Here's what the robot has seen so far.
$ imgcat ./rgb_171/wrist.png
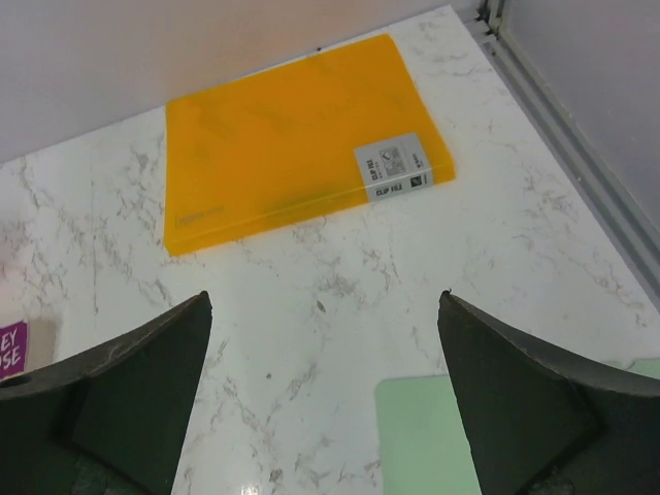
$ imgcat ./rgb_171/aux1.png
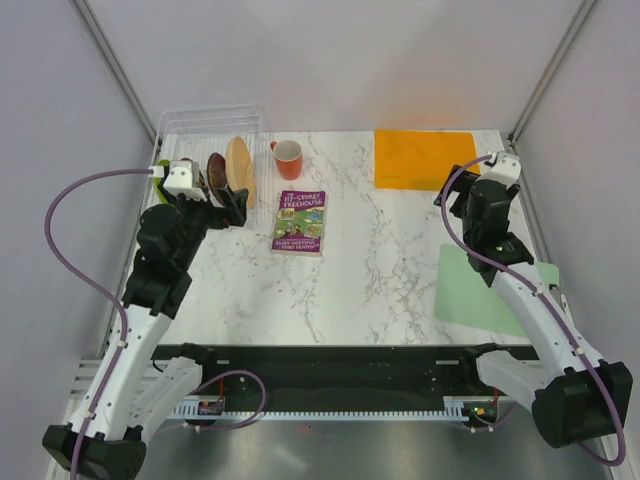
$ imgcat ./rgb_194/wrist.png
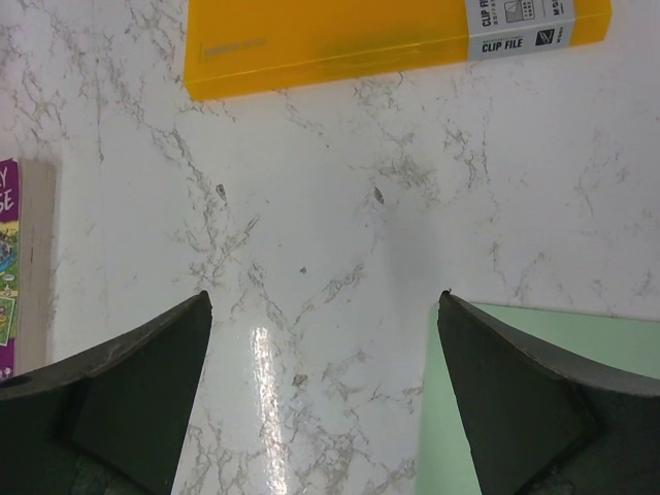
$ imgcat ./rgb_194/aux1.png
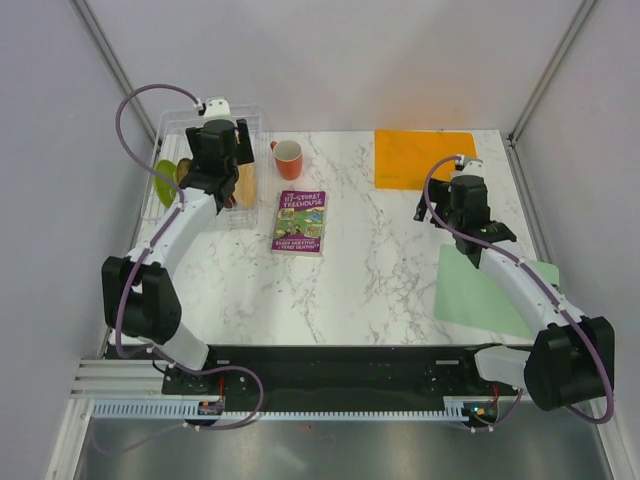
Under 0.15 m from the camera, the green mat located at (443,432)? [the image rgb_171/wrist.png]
No.
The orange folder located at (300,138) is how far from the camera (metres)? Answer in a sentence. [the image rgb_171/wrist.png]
It's roughly 0.475 m from the lens.
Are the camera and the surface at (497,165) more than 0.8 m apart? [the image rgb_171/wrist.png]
No.
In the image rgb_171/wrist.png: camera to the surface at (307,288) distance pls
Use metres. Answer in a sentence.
Its depth is about 0.403 m.
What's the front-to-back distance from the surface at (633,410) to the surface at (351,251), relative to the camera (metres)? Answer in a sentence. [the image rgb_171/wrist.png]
Depth difference is 0.357 m.
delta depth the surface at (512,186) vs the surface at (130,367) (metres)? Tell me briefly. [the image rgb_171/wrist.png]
Roughly 0.321 m.
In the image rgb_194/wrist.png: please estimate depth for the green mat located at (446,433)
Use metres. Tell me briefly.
Approximately 0.278 m.
